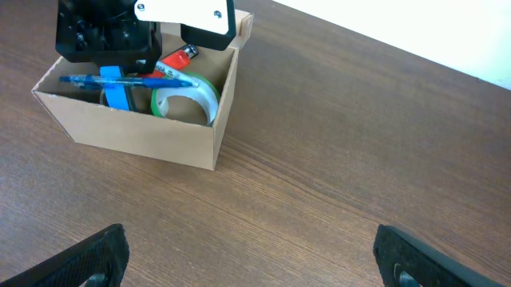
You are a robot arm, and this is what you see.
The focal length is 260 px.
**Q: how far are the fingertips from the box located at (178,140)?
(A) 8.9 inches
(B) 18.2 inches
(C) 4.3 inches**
A

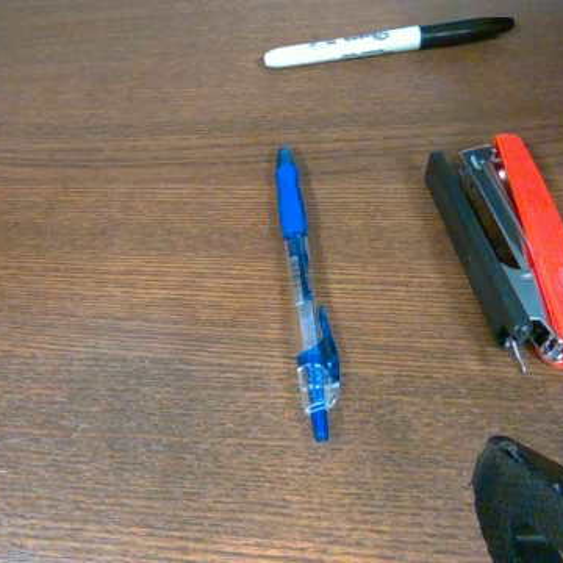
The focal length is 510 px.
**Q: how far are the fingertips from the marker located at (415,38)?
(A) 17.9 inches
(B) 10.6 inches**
B

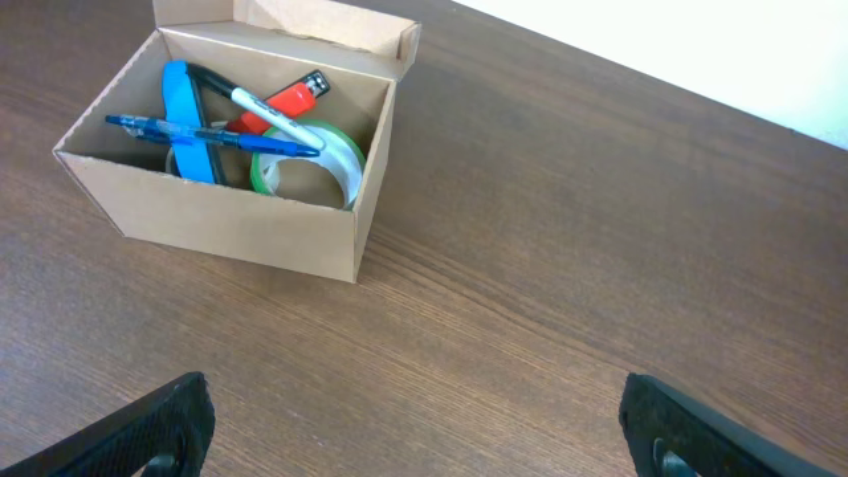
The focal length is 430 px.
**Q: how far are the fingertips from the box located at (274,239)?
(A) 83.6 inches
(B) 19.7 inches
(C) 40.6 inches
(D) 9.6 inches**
D

